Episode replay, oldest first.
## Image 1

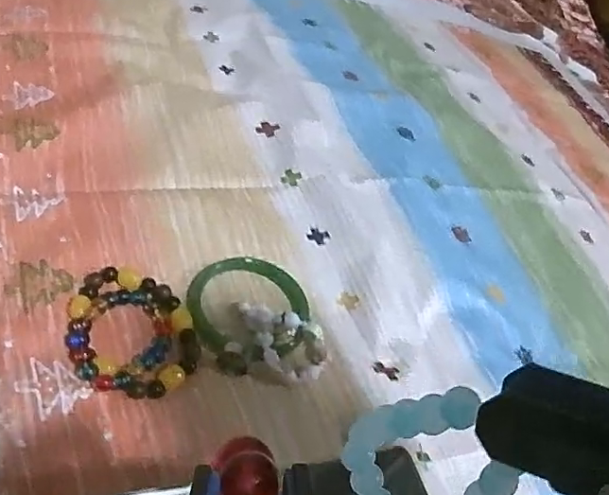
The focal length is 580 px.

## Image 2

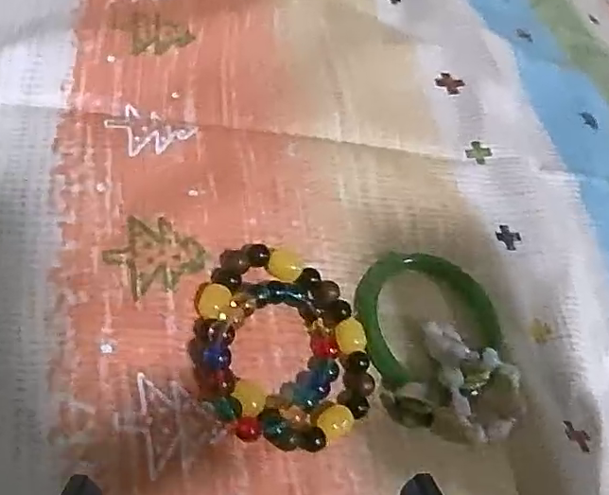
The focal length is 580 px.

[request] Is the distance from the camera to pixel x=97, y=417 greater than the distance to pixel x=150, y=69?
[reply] No.
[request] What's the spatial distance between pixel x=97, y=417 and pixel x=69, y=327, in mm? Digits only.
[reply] 36
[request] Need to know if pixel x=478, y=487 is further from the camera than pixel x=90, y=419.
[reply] Yes.
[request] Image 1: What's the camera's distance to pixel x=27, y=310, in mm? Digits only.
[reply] 295
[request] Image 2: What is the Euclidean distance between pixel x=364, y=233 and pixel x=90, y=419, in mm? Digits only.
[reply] 155
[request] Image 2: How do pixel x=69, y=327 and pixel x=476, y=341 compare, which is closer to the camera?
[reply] pixel x=69, y=327
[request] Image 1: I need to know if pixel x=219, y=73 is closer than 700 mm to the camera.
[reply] Yes.
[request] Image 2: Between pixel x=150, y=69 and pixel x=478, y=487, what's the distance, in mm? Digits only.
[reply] 252
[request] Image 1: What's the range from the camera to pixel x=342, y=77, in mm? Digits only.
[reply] 602
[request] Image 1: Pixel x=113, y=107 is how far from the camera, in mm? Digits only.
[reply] 440
